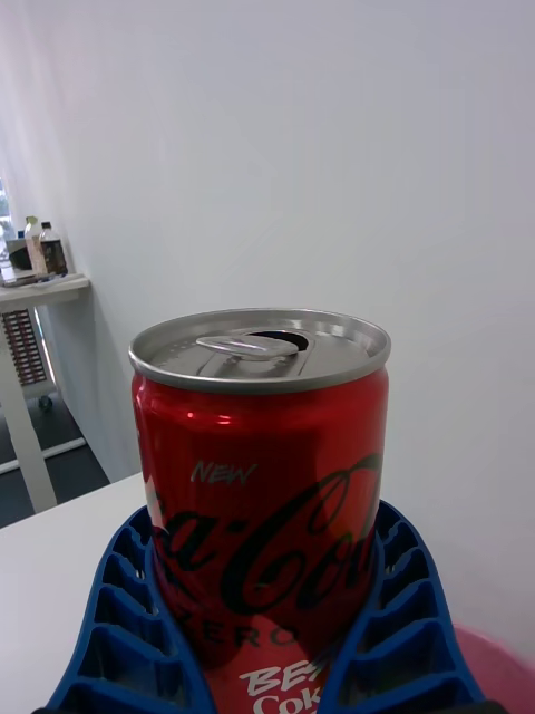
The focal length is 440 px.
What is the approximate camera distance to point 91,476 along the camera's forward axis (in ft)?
7.560

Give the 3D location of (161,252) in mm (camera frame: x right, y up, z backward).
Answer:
(-185, 196, -797)

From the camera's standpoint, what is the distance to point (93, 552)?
2.222 feet

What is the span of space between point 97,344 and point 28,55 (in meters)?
0.863

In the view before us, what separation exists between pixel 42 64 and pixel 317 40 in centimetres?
111.6

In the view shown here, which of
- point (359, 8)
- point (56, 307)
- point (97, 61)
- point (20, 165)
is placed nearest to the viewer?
point (359, 8)

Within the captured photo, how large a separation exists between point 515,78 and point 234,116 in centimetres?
32.2

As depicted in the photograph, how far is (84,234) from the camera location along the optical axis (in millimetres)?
1250

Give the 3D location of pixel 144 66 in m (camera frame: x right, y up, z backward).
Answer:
(-0.179, 0.445, -0.655)

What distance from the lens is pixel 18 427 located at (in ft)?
4.787

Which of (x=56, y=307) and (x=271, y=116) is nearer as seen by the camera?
(x=271, y=116)

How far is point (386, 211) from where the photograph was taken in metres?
0.354

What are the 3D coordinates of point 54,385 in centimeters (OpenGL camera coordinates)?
(-154.7, -18.5, -323.4)

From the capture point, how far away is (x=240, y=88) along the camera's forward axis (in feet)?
1.551

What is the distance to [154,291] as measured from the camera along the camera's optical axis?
0.883 meters

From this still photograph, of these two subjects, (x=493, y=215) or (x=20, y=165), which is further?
(x=20, y=165)

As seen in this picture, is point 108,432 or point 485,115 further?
point 108,432

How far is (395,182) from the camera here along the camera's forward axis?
339 millimetres

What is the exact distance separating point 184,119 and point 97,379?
4.229 ft

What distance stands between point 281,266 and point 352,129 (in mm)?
168

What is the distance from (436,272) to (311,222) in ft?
0.492

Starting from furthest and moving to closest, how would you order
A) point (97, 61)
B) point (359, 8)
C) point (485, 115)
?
point (97, 61) > point (359, 8) > point (485, 115)

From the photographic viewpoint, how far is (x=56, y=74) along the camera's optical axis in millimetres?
1059
